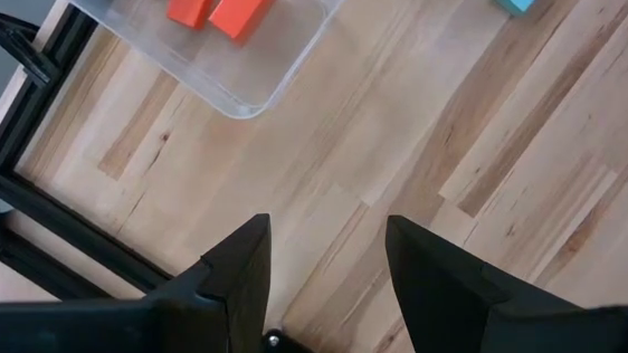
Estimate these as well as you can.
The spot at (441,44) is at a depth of 33.6 centimetres.
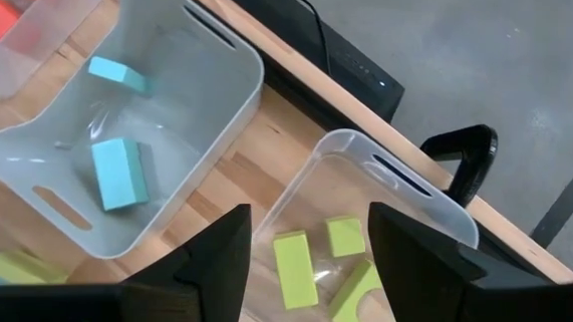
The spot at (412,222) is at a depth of 8.8 centimetres.
